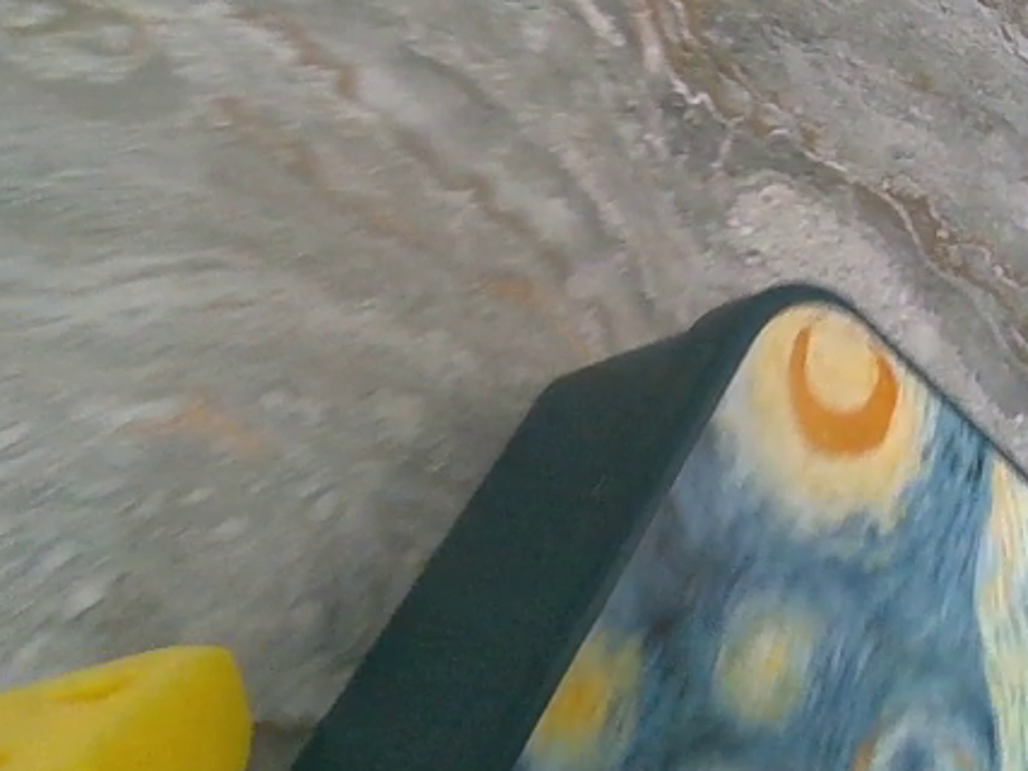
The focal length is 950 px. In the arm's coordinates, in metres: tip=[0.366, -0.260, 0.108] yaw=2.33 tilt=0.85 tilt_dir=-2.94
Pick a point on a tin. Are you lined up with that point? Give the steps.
Tin: at (839, 683)
Spot straight below the gripper: (596, 687)
Error right in the picture ≈ 0.035 m
Error up in the picture ≈ -0.001 m
Picture right, in the arm's axes = (cos(yaw), sin(yaw)) = (cos(2.33), sin(2.33)) = (-0.688, 0.725)
Picture up, in the arm's axes = (-sin(yaw), cos(yaw)) = (-0.725, -0.688)
Move = error right × picture right + error up × picture up = 0.035 × (-0.688, 0.725) + (-0.001) × (-0.725, -0.688) = (-0.023, 0.026) m
New position = tip + move = (0.366, -0.260) + (-0.023, 0.026) = (0.343, -0.234) m
Distance to move = √((-0.023)² + 0.026²) = 0.035 m
Lined up (within 0.02 m)? 0.035 ≥ 0.02, so no
